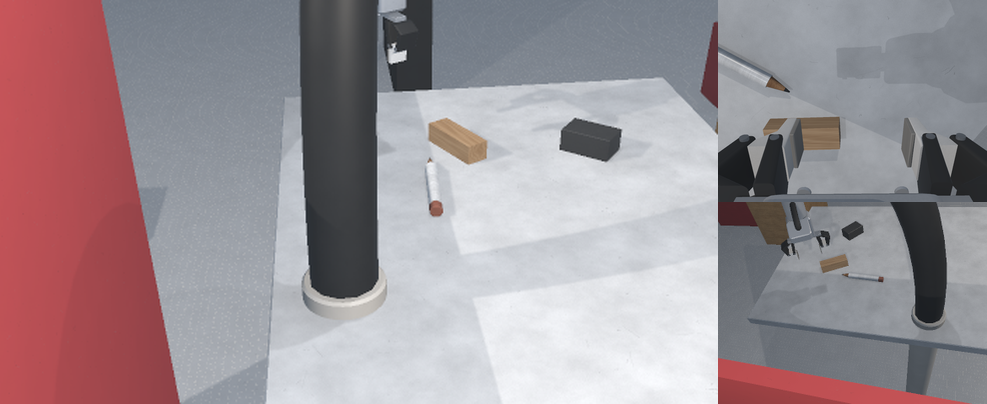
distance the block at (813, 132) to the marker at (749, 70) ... 10 cm
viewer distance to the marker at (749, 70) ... 25 cm
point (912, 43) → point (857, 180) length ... 21 cm
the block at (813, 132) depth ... 27 cm
